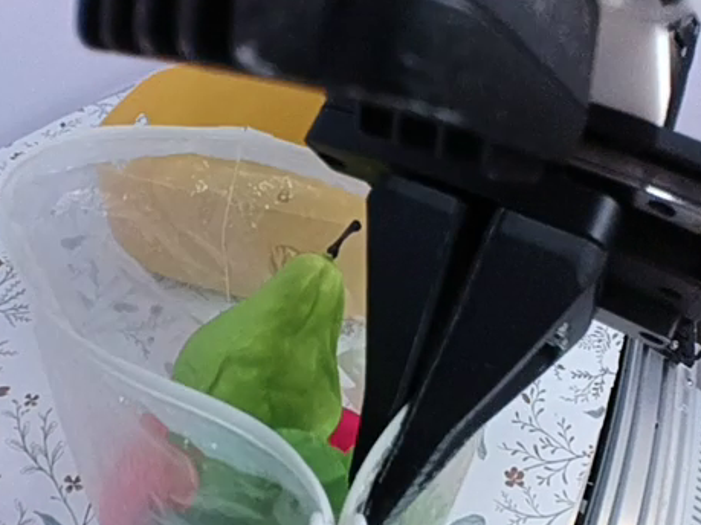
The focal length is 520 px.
Which object, the spot at pixel (312, 515) or the spot at pixel (570, 386), has more distance to the camera?
The spot at pixel (570, 386)
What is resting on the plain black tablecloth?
The surface is not plain black; it is white with a floral and leafy pattern, and a translucent container is resting on it.
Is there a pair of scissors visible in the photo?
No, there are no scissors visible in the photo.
depth check: the spot at pixel (466, 417) beyond the spot at pixel (559, 373)? (yes/no)
No
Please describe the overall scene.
A black gripper reaches down to the rim of a translucent container that holds a green pear and other green and red items. The container stands on a white surface printed with sprigs and small flowers, with a yellow-orange object behind it. Part of a ridged, silvery metallic object is visible at the lower right.
Is the point seen at (202, 92) in front of the spot at pixel (689, 104), as seen from the camera? (yes/no)
Yes
